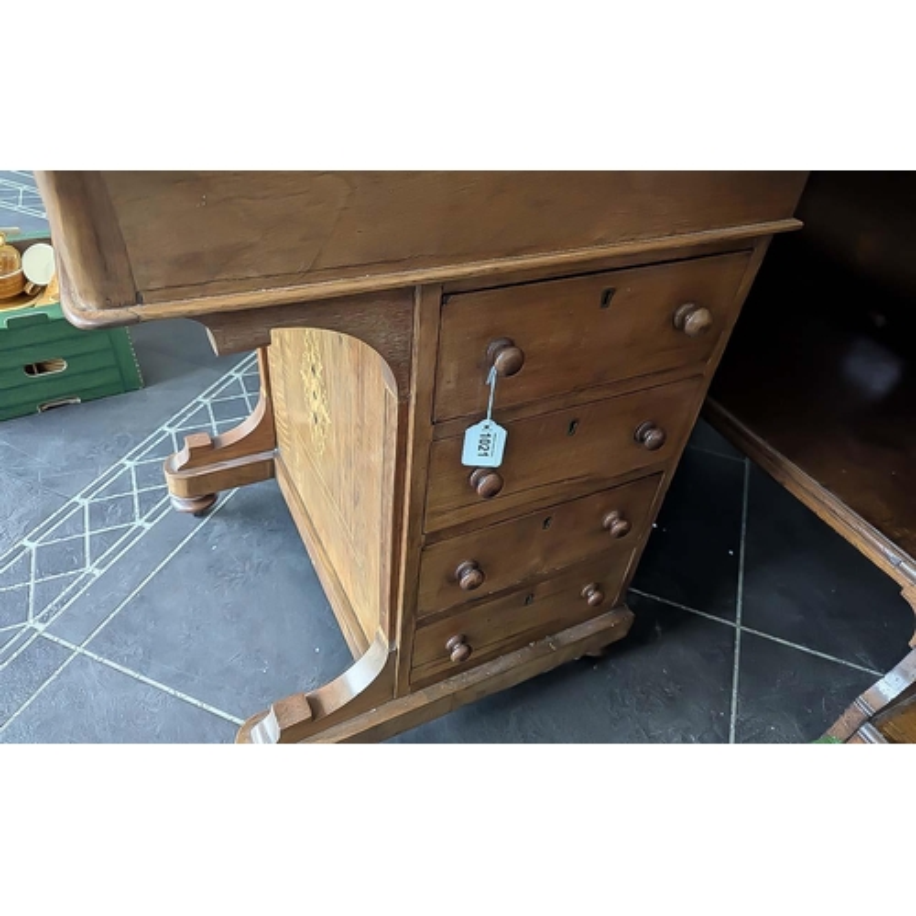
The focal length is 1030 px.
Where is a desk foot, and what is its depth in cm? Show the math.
Pixel: (427, 698)
Edge pixels: (240, 742), (629, 629)
Apparent span = sqrt((629 - 240)^2 + (742 - 629)^2) = 405 px
Physical span: about 53.7 cm
Depth = focal length * physical span / apparent span = 1030 * 53.7 / 405 = 136.6 cm
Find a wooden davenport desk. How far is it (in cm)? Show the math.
Pixel: (418, 381)
Edge pixels: (61, 272), (676, 464)
Apparent span = sqrt((676 - 61)^2 + (464 - 272)^2) = 644 px
Physical span: about 67.3 cm
Depth = focal length * physical span / apparent span = 1030 * 67.3 / 644 = 107.6 cm
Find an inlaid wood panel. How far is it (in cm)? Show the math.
Pixel: (339, 458)
Edge pixels: (314, 330), (372, 634)
Apparent span = sqrt((372 - 314)^2 + (634 - 330)^2) = 309 px
Physical span: about 39.5 cm
Depth = focal length * physical span / apparent span = 1030 * 39.5 / 309 = 131.7 cm
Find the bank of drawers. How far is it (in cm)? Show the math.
Pixel: (557, 455)
Edge pixels: (429, 682), (656, 264)
Apparent span = sqrt((656 - 429)^2 + (682 - 264)^2) = 476 px
Physical span: about 54.0 cm
Depth = focal length * physical span / apparent span = 1030 * 54.0 / 476 = 116.8 cm
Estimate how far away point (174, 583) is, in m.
1.622
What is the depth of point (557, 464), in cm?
117.9
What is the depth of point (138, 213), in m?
0.813
